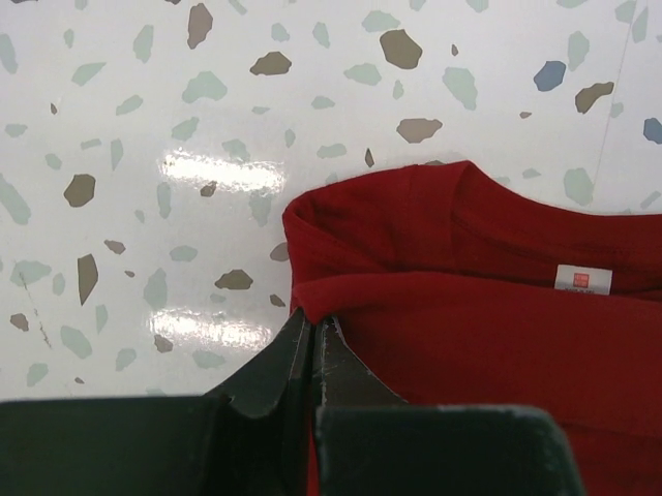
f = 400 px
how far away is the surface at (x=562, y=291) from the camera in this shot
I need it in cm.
17.7

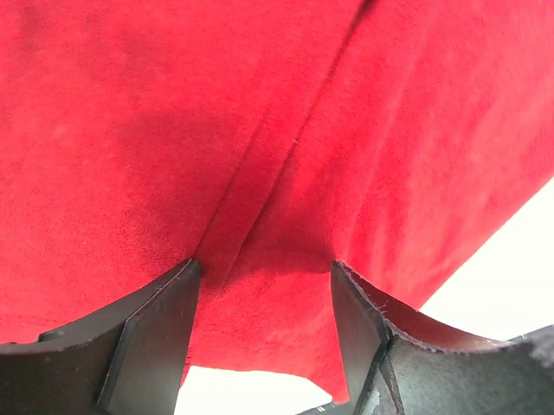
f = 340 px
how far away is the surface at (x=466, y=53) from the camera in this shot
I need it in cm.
12.6

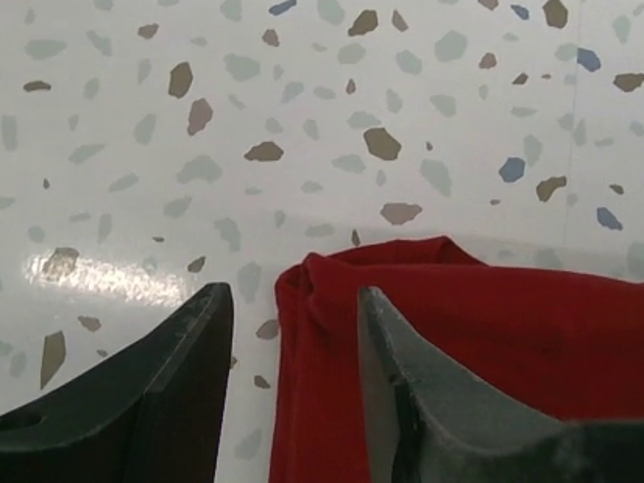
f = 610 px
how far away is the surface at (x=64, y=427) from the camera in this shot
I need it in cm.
7.0

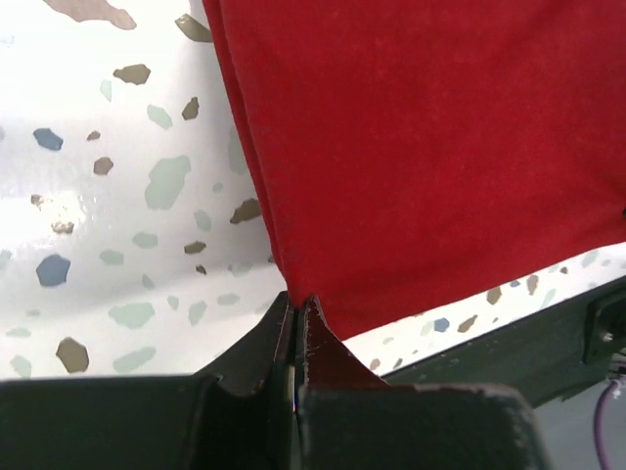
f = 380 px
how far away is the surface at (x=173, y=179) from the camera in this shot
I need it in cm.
17.2

